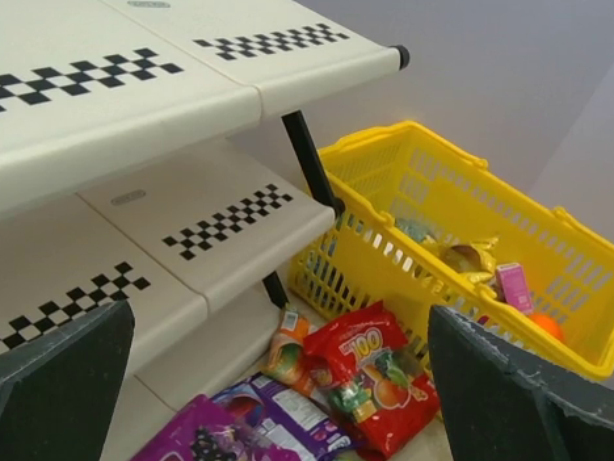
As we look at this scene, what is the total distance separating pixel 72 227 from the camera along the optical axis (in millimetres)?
478

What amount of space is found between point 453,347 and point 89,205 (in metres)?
0.46

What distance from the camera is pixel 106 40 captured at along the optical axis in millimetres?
339

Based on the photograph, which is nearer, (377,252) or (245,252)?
(245,252)

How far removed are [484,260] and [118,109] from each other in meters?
0.57

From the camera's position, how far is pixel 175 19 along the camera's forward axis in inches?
15.96

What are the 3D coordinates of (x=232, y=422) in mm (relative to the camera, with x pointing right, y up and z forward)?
(-81, -209, 557)

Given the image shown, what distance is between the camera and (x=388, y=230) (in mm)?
627

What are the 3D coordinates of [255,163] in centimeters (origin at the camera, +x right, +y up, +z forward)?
(-6.7, 8.7, 66.4)

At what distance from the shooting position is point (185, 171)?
60.5 cm

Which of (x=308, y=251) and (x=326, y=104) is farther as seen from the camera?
(x=326, y=104)

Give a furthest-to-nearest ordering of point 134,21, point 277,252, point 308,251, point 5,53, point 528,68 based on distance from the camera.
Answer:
point 528,68 → point 308,251 → point 277,252 → point 134,21 → point 5,53

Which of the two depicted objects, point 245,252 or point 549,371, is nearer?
point 549,371

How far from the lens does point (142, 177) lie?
1.864 ft

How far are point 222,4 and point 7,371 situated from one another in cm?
44.6

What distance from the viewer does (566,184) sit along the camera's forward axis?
1.02 m

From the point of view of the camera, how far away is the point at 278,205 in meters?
0.61

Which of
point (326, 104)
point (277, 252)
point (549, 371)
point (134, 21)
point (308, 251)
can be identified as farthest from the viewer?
point (326, 104)

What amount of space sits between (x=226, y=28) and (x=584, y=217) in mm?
833

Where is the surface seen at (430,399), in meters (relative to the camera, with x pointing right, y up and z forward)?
(0.161, -0.220, 0.665)

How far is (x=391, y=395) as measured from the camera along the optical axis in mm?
636

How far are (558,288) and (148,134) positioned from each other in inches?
29.39

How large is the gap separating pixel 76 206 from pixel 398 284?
15.51 inches
